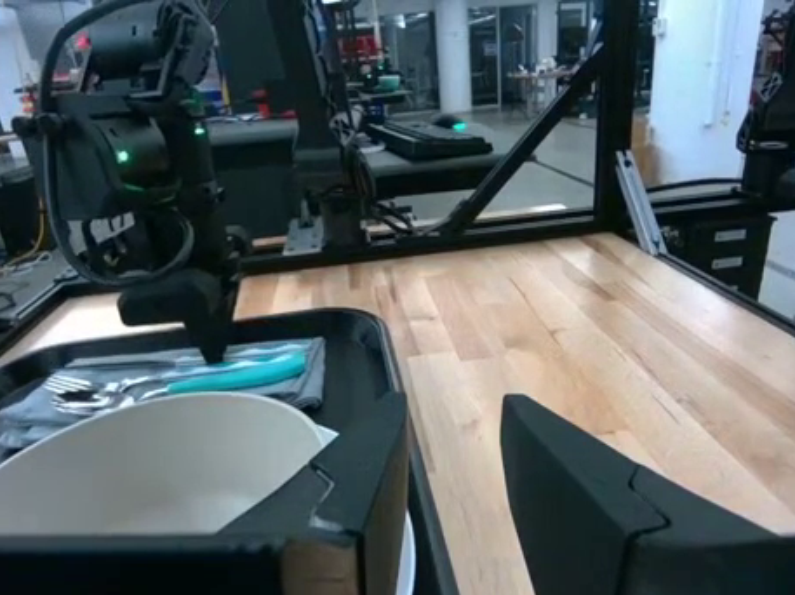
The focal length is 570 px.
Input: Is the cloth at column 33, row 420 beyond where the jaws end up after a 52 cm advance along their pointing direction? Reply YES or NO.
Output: NO.
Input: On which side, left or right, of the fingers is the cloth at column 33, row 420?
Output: Left.
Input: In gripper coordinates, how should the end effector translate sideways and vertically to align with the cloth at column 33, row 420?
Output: 29.4 cm to the left / 16.3 cm down.
